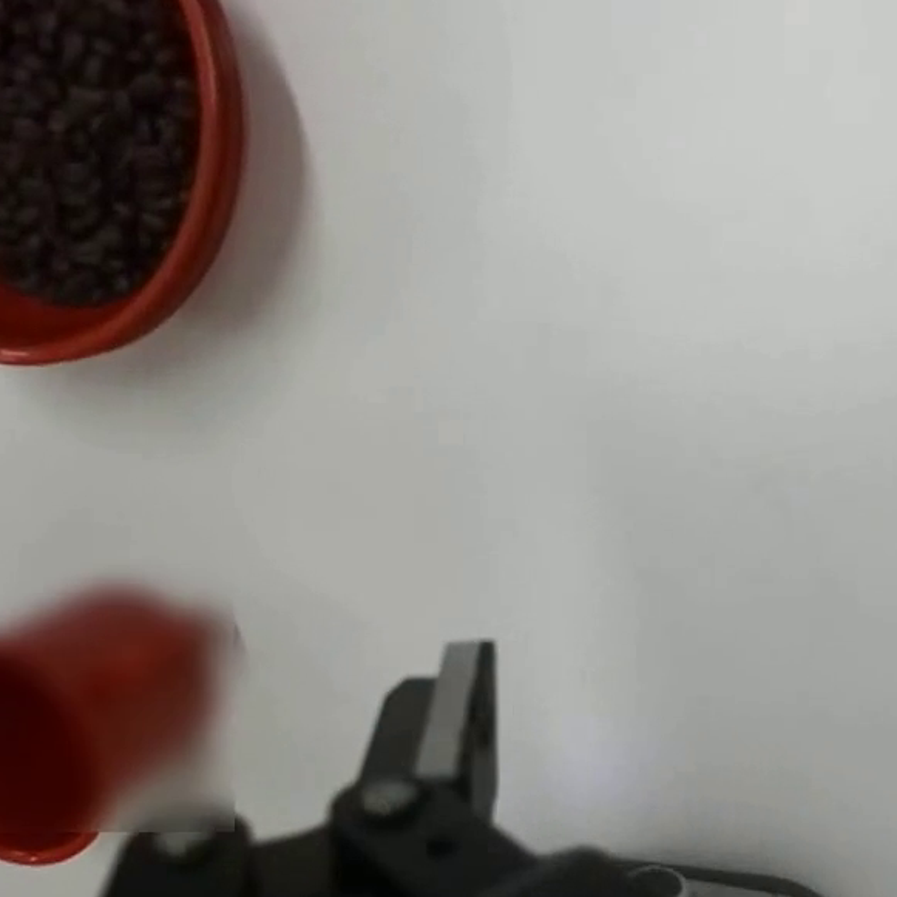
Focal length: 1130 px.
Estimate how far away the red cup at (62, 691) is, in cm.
43.9
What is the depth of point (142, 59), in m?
0.381
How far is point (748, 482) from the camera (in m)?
0.395
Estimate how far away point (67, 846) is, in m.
0.429
